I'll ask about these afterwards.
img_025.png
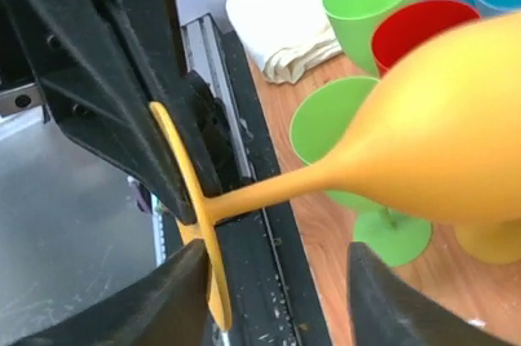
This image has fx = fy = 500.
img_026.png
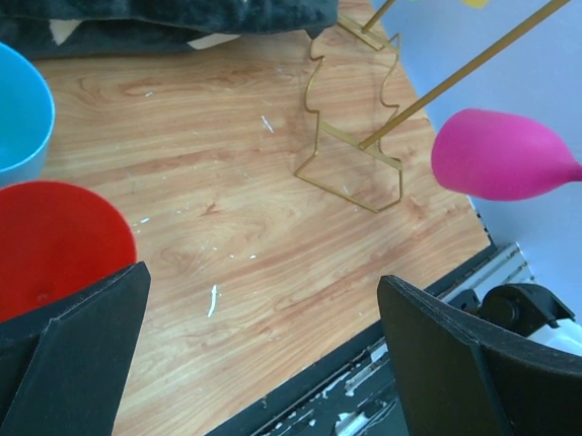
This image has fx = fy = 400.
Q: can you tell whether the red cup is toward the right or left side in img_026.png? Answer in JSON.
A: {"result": "left"}
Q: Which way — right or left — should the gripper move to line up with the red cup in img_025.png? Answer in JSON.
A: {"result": "right"}
